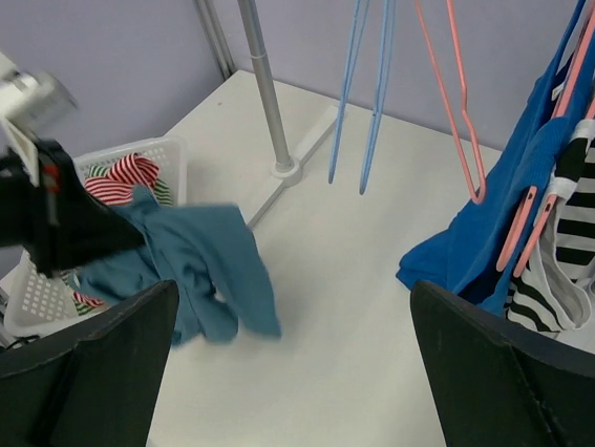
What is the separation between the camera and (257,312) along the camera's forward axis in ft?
1.479

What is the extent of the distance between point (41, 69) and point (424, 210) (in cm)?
70.1

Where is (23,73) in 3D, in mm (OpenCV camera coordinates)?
(-192, -105, 288)

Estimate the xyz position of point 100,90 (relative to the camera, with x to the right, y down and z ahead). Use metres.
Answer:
(-0.390, -0.262, 0.814)

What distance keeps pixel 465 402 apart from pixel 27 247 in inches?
13.34

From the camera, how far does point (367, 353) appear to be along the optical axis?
0.558 metres

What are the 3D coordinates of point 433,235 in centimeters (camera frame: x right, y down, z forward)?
(21.2, 1.9, 63.8)

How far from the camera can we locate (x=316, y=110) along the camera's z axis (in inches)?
34.69

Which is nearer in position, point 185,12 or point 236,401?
point 236,401

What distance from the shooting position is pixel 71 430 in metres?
0.078

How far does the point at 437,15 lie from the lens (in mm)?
626

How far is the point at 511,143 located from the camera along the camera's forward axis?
519 mm

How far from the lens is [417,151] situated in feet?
2.503

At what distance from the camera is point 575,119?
269 mm

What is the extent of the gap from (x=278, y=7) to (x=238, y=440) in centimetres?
75.6

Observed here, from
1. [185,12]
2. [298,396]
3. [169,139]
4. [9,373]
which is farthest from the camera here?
[185,12]

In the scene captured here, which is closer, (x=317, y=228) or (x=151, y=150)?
(x=317, y=228)

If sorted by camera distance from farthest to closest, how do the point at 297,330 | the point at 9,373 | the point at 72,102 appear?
the point at 297,330 > the point at 72,102 > the point at 9,373

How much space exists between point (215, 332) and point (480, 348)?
0.358 meters

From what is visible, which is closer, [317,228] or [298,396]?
[298,396]

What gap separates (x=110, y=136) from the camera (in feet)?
2.865

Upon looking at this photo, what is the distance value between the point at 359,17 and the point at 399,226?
1.189ft

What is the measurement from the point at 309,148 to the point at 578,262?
1.564 feet
